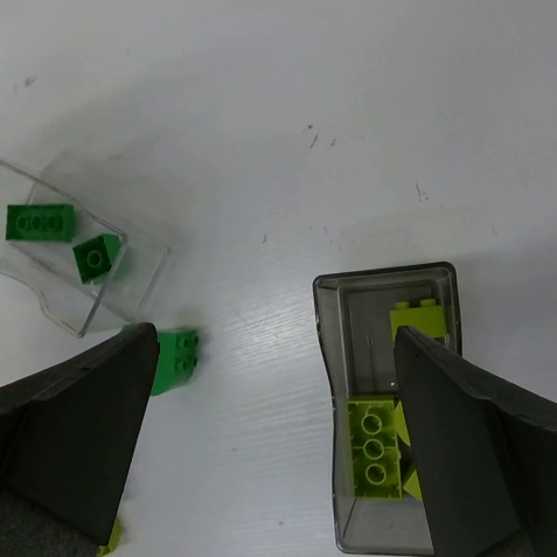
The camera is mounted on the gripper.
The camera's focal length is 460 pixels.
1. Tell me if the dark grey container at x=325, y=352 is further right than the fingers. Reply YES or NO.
YES.
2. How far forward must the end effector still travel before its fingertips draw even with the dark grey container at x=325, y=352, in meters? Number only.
0.06
